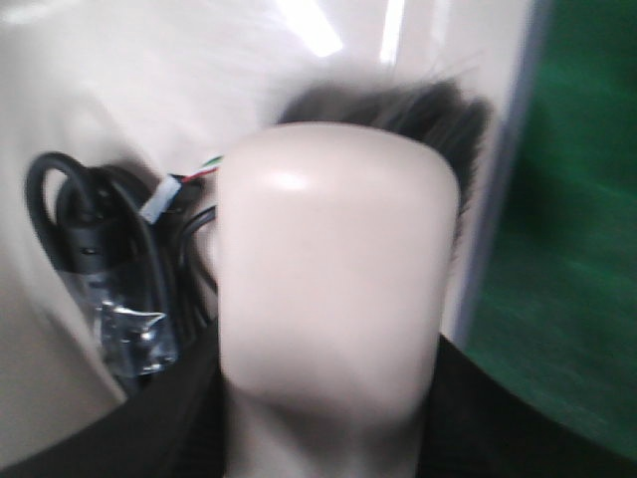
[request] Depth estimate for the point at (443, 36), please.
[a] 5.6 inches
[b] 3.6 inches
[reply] [a] 5.6 inches
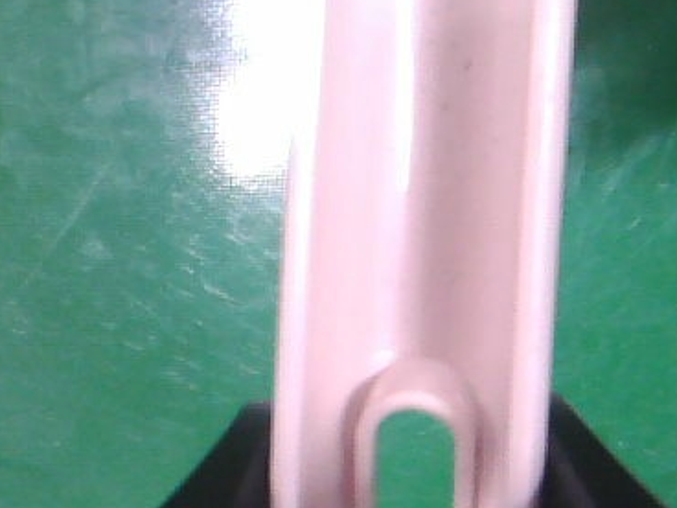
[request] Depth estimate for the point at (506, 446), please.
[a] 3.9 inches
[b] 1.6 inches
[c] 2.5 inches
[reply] [a] 3.9 inches
